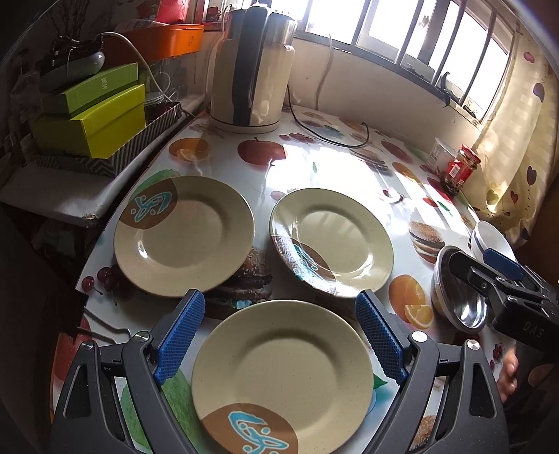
the spot at <337, 397> depth value (inches) = 5.4
the spot at <284, 213> z distance from camera (inches) = 9.1
camera range to the spot at <376, 395> (inches) = 5.6
Euclidean the spot at <229, 153>–the spot at <284, 213> (inches) = 6.0
range to the spot at <195, 395> (inches) = 4.5
depth of the spot at <229, 153> (inches) = 12.2
